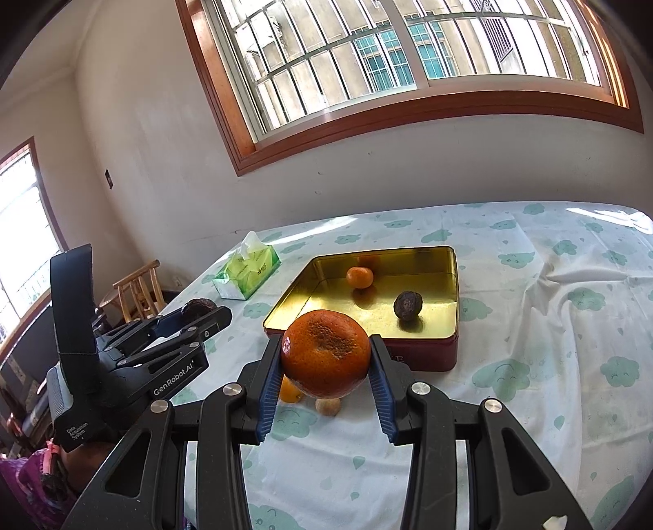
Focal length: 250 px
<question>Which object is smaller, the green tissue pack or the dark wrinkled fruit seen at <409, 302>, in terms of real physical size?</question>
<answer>dark wrinkled fruit</answer>
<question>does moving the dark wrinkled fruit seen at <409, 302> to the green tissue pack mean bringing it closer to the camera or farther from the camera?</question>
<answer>farther</answer>
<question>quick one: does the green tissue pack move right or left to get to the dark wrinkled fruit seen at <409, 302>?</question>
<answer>right</answer>
